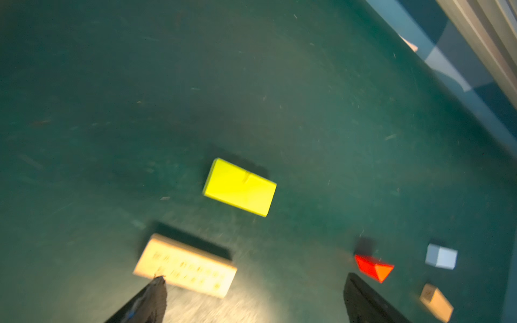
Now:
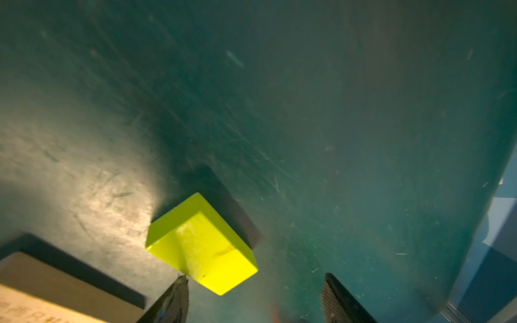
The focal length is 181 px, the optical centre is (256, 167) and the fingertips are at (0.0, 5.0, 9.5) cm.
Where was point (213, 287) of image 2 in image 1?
[256, 210]
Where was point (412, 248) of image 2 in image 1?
[394, 127]
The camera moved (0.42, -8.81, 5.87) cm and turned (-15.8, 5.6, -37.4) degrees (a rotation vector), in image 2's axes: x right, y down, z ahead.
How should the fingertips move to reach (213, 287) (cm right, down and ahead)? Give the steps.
Same point in image 1: (256, 210)
Lens distortion: small
Without the rotation = (256, 210) rotated by (15.8, -5.6, 37.4) degrees = (229, 149)
Disparity in y = 149 - 287 = -138 px
Pixels from centre = 149 - 167 = -18 px
Depth = (focal length · move down - pixels from centre · move ahead) / disparity = (181 · (-8.81) - (-18) · 5.87) / (-138) = (-1594.61 - (-105.66)) / (-138) = -1488.95 / (-138) = 10.8 cm
Right of the camera ≈ -2.6 cm
Down from the camera ≈ 6.7 cm
From the fingertips = (right, down, depth) - fingertips = (-2.6, 6.7, 10.8) - (0.0, 5.0, 9.5) = (-2.6, 1.7, 1.3) cm
Is that point where the fingertips would close? no
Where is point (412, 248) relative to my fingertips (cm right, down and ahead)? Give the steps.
Same point in image 1: (394, 127)
Lens distortion: small, but non-square pixels can throw off triangulation
Depth by eye ≈ 21.7 cm
Right of the camera ≈ 18.7 cm
Down from the camera ≈ 9.0 cm
From the fingertips = (right, down, depth) - fingertips = (18.7, 9.0, 21.7) - (0.0, 5.0, 9.5) = (18.7, 4.0, 12.2) cm
Is that point where the fingertips would close? no
